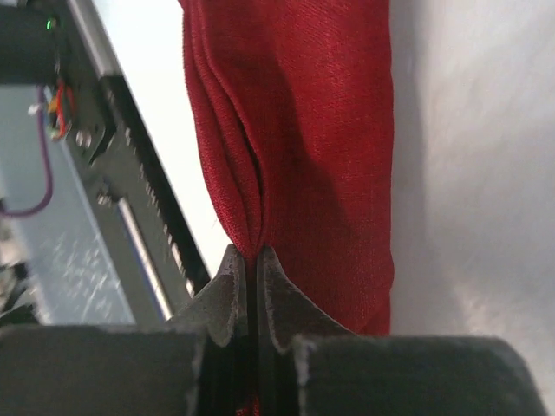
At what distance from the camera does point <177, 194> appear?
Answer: 24.9 cm
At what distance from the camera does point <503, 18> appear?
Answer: 11.1 cm
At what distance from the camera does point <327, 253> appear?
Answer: 14.8 cm
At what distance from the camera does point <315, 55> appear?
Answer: 13.7 cm
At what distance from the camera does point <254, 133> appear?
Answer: 13.7 cm
